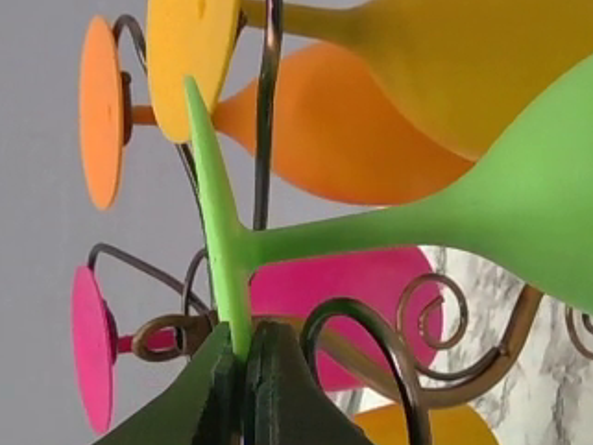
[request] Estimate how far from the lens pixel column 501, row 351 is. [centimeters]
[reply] The camera is 29.1 cm from pixel column 501, row 351.
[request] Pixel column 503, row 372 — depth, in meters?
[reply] Looks like 0.289 m.
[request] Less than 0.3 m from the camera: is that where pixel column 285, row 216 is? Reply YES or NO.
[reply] NO
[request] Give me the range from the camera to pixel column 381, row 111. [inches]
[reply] Somewhere near 12.2 in.
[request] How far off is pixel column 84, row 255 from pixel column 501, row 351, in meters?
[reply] Close to 0.424 m.
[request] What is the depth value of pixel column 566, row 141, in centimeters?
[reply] Depth: 14.9 cm.
